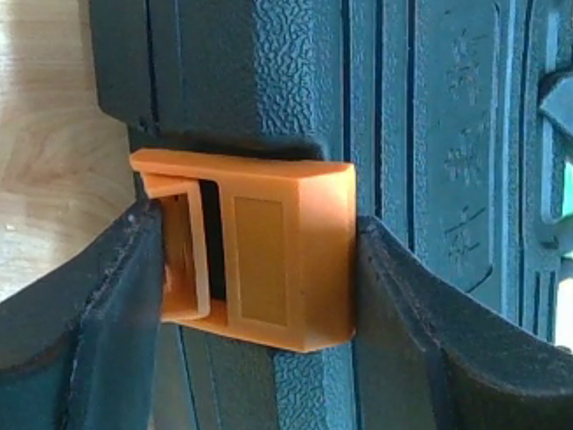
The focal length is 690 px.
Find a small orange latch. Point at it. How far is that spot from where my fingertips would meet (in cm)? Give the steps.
Where the fingertips would meet: at (259, 228), depth ≈ 14.9 cm
Small orange latch: at (290, 211), depth ≈ 12.4 cm
Forward = object depth - fingertip depth = 12.4 - 14.9 = -2.5 cm
Right of the fingertips ≈ 0.6 cm
Down from the fingertips ≈ -0.6 cm
Distance = √(forward² + right² + down²) = √((-2.5)² + 0.6² + (-0.6)²) = 2.6 cm
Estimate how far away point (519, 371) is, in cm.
6.7
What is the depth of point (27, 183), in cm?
16.3
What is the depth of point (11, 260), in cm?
16.3
